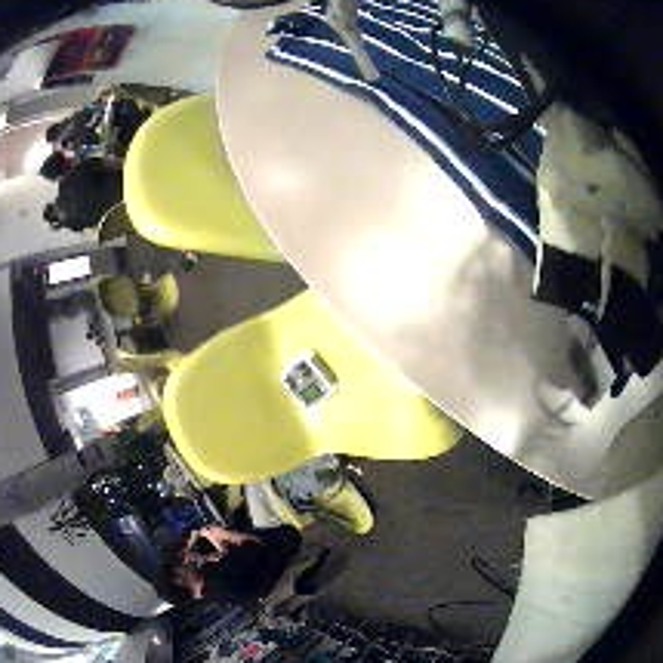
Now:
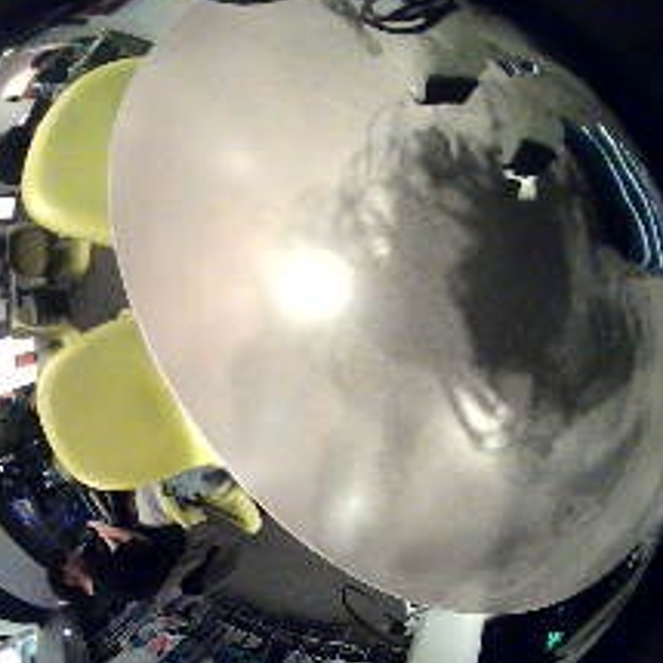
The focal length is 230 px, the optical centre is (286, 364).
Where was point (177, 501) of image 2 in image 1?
[291, 502]
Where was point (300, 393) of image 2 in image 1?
[462, 270]
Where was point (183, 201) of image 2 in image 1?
[335, 175]
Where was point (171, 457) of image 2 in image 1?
[291, 449]
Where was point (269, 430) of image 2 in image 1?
[444, 311]
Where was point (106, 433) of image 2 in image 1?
[230, 429]
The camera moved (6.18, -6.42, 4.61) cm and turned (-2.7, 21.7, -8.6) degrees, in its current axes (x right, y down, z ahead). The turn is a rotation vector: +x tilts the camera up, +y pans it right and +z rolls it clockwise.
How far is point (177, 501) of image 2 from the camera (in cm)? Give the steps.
Same point in image 1: (291, 502)
Lens distortion: too large to triangulate
Estimated depth ≈ 101.3 cm
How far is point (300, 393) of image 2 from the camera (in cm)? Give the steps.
Same point in image 1: (462, 270)
Lens distortion: too large to triangulate
Estimated depth ≈ 10.2 cm
